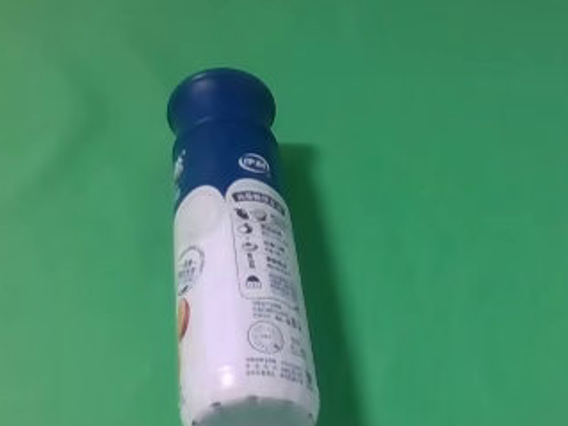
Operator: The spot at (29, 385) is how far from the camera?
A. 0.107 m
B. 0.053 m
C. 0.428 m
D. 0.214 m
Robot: C. 0.428 m
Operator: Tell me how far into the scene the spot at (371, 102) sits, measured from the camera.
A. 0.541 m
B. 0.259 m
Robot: A. 0.541 m
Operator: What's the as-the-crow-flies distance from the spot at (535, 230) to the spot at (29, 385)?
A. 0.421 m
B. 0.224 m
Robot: B. 0.224 m
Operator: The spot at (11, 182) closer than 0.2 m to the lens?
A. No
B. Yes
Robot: A. No
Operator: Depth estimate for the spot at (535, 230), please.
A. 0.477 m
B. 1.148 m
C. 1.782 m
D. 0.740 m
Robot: A. 0.477 m
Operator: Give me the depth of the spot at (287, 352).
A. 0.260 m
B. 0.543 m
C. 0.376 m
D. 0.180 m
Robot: C. 0.376 m
